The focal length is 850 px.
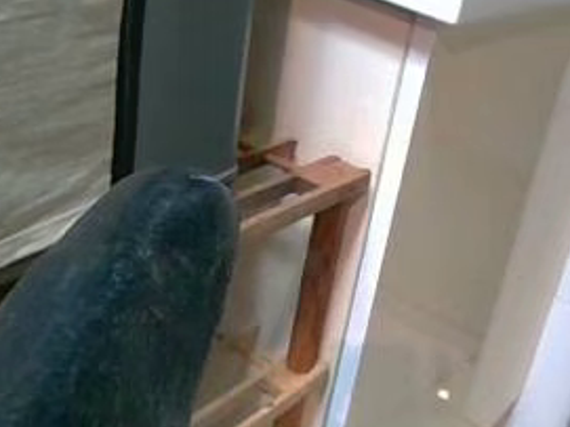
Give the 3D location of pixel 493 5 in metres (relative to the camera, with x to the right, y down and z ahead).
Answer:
(0.144, -0.145, 0.569)

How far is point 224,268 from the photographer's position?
96mm

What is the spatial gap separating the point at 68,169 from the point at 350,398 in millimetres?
384

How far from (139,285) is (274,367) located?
0.644m

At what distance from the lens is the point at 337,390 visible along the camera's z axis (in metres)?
0.724

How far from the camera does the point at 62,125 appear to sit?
0.407 metres

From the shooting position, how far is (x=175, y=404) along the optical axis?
0.083 meters

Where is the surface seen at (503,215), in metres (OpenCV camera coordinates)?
(0.220, 0.003, 0.836)

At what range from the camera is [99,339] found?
0.070 m

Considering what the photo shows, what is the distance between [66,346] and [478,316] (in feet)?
2.841

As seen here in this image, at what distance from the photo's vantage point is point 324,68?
0.623m

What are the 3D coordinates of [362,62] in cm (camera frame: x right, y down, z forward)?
(5.6, -10.8, 60.1)

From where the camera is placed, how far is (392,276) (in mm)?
682

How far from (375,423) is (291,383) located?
0.436 feet

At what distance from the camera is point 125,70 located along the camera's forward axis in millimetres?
427

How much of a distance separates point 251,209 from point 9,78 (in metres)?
0.230

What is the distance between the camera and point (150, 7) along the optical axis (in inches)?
16.68

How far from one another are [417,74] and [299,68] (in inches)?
3.89
